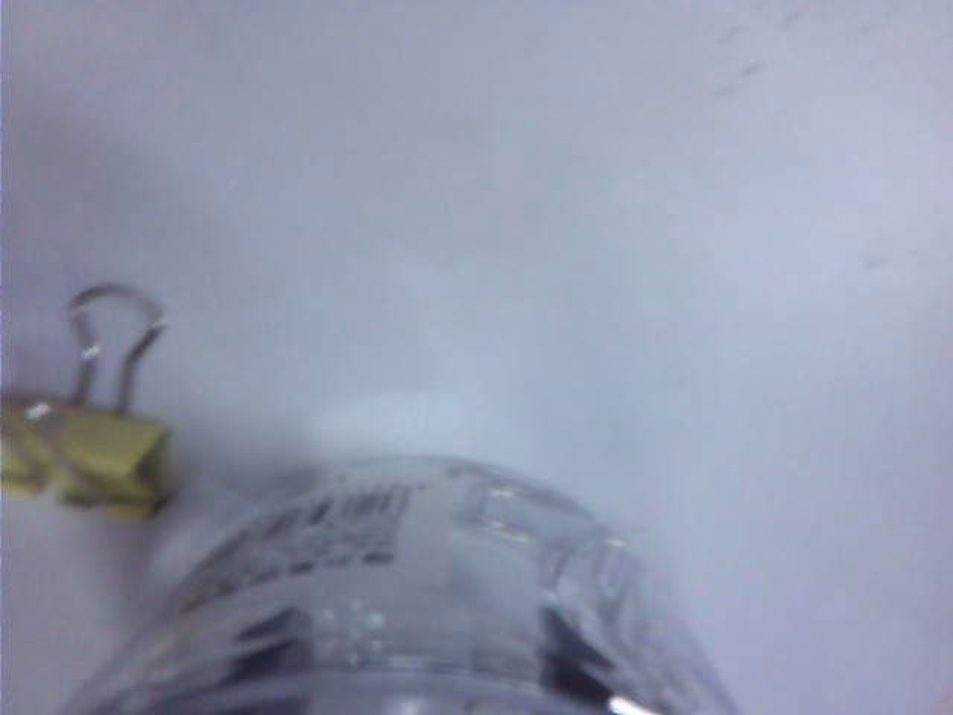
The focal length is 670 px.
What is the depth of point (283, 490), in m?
0.12
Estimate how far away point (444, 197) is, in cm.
10.8
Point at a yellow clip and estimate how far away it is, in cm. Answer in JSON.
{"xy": [100, 458], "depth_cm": 10.5}
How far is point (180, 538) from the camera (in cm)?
11.6
